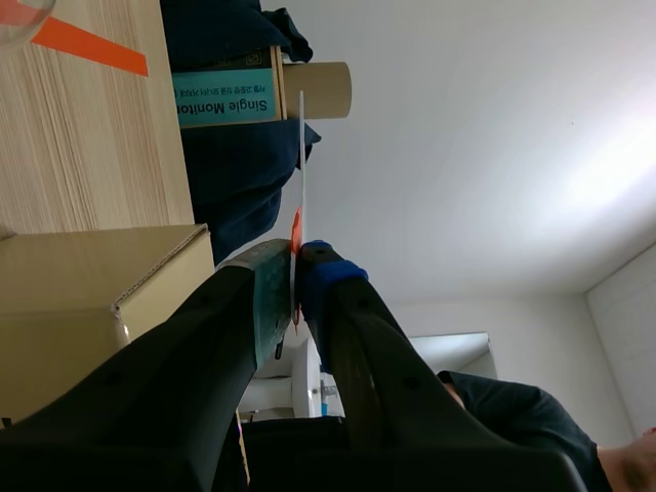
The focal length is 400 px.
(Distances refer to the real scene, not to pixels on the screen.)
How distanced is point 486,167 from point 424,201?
0.876 ft

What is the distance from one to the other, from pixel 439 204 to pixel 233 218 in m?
1.13

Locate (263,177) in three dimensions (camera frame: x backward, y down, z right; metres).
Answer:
(-0.544, -0.089, -0.096)

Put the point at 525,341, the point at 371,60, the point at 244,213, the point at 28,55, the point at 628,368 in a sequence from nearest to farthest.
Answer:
the point at 28,55 < the point at 244,213 < the point at 371,60 < the point at 628,368 < the point at 525,341

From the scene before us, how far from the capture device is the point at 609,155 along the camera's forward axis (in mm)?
1308

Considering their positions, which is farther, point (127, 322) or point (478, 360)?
point (478, 360)

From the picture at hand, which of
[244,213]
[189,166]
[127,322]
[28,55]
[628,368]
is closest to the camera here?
[127,322]

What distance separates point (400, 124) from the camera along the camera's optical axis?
119.3cm

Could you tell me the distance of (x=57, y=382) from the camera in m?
0.13

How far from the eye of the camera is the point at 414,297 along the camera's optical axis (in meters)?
2.44

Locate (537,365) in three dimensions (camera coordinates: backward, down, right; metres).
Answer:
(-2.342, 0.719, 1.197)

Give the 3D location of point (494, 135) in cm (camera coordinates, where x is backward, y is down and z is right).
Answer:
(-123.2, -33.3, 49.4)

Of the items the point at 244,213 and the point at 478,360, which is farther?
the point at 478,360

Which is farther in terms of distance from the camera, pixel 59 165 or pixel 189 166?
pixel 189 166

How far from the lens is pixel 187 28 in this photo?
1.523 feet

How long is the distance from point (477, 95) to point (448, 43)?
196mm

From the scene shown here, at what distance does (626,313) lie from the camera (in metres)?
2.07

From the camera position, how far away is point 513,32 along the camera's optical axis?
3.074 feet

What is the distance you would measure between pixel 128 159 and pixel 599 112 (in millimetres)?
1282

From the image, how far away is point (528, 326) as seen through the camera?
242.6 centimetres

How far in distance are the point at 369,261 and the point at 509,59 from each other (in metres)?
1.19

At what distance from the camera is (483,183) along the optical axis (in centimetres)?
144.5

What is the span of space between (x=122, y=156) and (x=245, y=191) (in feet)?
0.77
